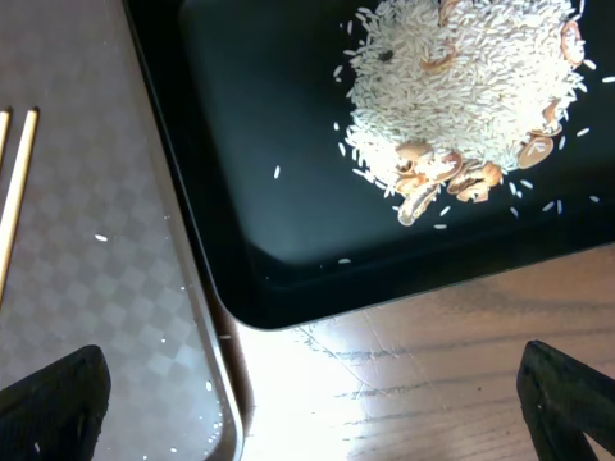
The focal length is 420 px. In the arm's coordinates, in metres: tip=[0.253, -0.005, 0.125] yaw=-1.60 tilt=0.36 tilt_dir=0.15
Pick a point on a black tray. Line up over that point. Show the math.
Black tray: at (258, 192)
Going straight down, the gripper lands at: (322, 273)
Error right in the image: about -0.036 m
Error up in the image: about 0.044 m
Image right, in the arm's axes = (cos(yaw), sin(yaw)) = (cos(-1.60), sin(-1.60)) = (-0.029, -1.000)
Image up, in the arm's axes = (-sin(yaw), cos(yaw)) = (1.000, -0.029)
Move = error right * image right + error up * image up = -0.036 * (-0.029, -1.000) + 0.044 * (1.000, -0.029) = (0.045, 0.035) m
Goal = tip + move = (0.253, -0.005) + (0.045, 0.035) = (0.298, 0.030) m
Distance to move = sqrt(0.045^2 + 0.035^2) = 0.057 m
Lined up before the move (within 0.02 m)? 0.057 >= 0.02, so no
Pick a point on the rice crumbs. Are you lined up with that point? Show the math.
Rice crumbs: at (461, 88)
Going straight down, the gripper lands at: (322, 273)
Error right in the image: about 0.070 m
Error up in the image: about 0.097 m
Image right, in the arm's axes = (cos(yaw), sin(yaw)) = (cos(-1.60), sin(-1.60)) = (-0.029, -1.000)
Image up, in the arm's axes = (-sin(yaw), cos(yaw)) = (1.000, -0.029)
Move = error right * image right + error up * image up = 0.070 * (-0.029, -1.000) + 0.097 * (1.000, -0.029) = (0.095, -0.073) m
Goal = tip + move = (0.253, -0.005) + (0.095, -0.073) = (0.348, -0.078) m
Distance to move = sqrt(0.095^2 + (-0.073)^2) = 0.120 m
Lined up (within 0.02 m)? 0.120 >= 0.02, so no
